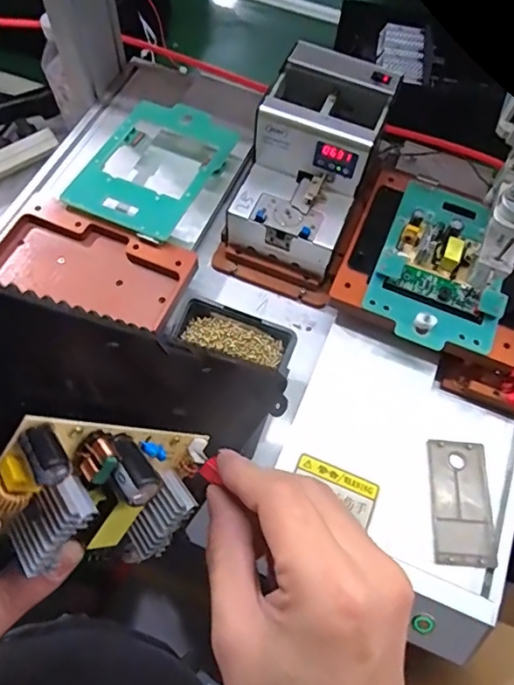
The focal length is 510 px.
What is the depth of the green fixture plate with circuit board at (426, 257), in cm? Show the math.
Edges: (470, 198), (418, 345)
Actual size ~ 16.3 cm
Apparent size = sqrt((470 - 418)**2 + (345 - 198)**2) = 156 px
Depth = focal length * actual size / apparent size = 510 * 16.3 / 156 = 53.3 cm
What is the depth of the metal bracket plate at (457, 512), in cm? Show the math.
Edges: (458, 442), (466, 567)
Actual size ~ 12.5 cm
Apparent size = sqrt((466 - 458)**2 + (567 - 442)**2) = 125 px
Depth = focal length * actual size / apparent size = 510 * 12.5 / 125 = 51.0 cm
